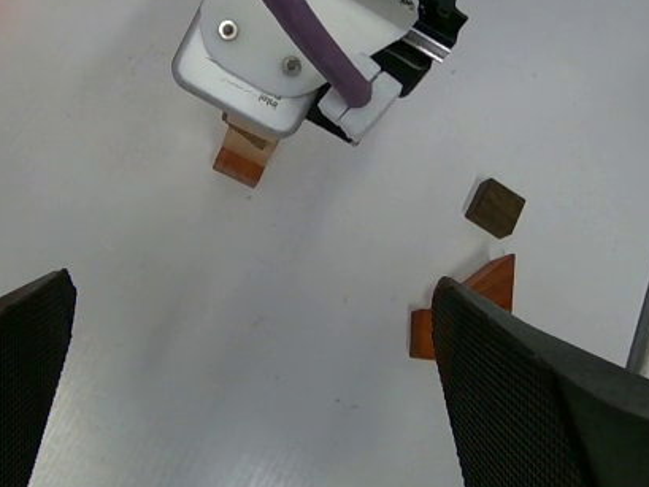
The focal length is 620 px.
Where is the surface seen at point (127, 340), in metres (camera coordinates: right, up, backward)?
(-0.112, -0.055, -0.349)

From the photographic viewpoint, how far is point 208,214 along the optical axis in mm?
380

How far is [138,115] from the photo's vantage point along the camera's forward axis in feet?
1.248

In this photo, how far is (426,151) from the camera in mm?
436

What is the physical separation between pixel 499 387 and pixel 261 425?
0.274 metres

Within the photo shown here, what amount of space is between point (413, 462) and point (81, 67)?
1.045ft

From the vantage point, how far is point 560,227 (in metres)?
0.455

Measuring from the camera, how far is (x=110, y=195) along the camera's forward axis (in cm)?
36.4

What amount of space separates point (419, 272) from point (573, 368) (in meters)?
0.321

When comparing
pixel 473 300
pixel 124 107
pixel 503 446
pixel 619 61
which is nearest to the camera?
pixel 503 446

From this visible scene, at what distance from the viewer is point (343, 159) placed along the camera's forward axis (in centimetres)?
41.6

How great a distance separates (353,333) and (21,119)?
241 millimetres

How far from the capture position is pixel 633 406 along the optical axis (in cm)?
7.8

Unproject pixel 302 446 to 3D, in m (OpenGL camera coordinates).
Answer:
(-0.014, -0.118, -0.366)

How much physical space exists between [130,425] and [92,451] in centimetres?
2.3

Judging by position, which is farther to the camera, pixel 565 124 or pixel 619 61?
pixel 619 61

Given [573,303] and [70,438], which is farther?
[573,303]

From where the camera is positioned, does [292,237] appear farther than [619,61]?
No

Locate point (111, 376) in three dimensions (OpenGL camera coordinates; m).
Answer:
(-0.119, -0.075, -0.343)

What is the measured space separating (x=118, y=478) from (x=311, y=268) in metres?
0.163

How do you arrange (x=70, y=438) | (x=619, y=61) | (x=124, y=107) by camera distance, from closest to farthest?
(x=70, y=438)
(x=124, y=107)
(x=619, y=61)

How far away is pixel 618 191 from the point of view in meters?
0.478

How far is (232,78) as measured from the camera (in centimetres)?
17.3
